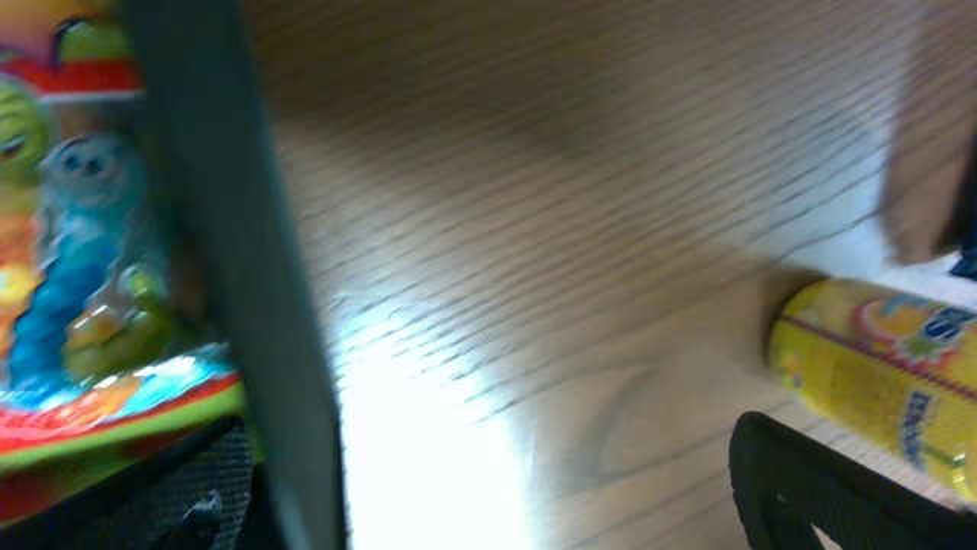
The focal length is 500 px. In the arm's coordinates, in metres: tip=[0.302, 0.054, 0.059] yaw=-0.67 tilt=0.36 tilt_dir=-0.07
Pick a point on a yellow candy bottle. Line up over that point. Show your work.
Yellow candy bottle: at (873, 344)
Spot straight below the gripper: (417, 329)
Error right in the image ≈ 0.152 m
Error up in the image ≈ -0.006 m
Image right, in the arm's axes = (cos(yaw), sin(yaw)) = (cos(-0.67), sin(-0.67)) = (0.784, -0.621)
Image up, in the arm's axes = (-sin(yaw), cos(yaw)) = (0.621, 0.784)
Move = error right * image right + error up * image up = 0.152 * (0.784, -0.621) + (-0.006) * (0.621, 0.784) = (0.115, -0.099) m
Target = tip + move = (0.302, 0.054) + (0.115, -0.099) = (0.417, -0.045) m
Length of the move = sqrt(0.115^2 + (-0.099)^2) = 0.152 m
Lined up already (within 0.02 m)? 0.152 >= 0.02, so no
